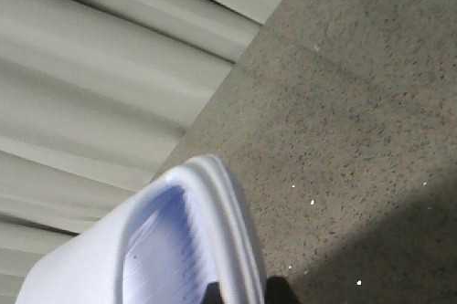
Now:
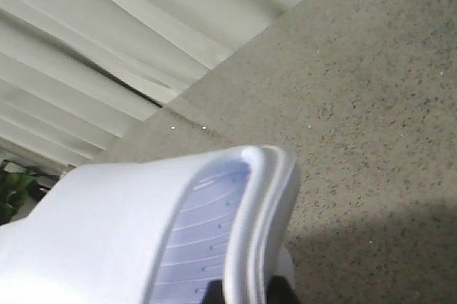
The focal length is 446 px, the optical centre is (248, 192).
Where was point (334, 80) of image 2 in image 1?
[236, 167]
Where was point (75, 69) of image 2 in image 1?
[16, 232]
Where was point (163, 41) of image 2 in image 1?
[91, 182]
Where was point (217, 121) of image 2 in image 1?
hidden
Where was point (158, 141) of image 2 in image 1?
hidden
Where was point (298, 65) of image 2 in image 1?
hidden
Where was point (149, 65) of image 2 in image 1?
[84, 206]
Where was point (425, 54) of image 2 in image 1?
[288, 128]
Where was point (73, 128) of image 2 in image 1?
hidden
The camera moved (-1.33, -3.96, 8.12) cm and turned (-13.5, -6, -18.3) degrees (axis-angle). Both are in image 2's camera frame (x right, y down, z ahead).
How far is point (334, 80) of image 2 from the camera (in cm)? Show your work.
In image 1: (236, 167)
Lens distortion: small
Corrected for the turn = (236, 167) rotated by (13.5, 6, 18.3) degrees = (309, 65)
Parallax in x = 309 - 334 = -25 px
Pixels from centre = 309 - 248 = 61 px
Depth = (focal length * move right - pixels from centre * move ahead) / parallax = (446 * (-1.33) - 61 * 8.12) / (-25) = (-593.18 - 495.32) / (-25) = -1088.5 / (-25) = 43.5 cm
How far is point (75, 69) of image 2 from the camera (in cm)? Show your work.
In image 1: (16, 232)
Lens distortion: small
Corrected for the turn = (16, 232) rotated by (13.5, 6, 18.3) degrees = (83, 62)
Parallax in x = 83 - 75 = 8 px, too small to triangulate
Depth by eye ≈ 91.8 cm
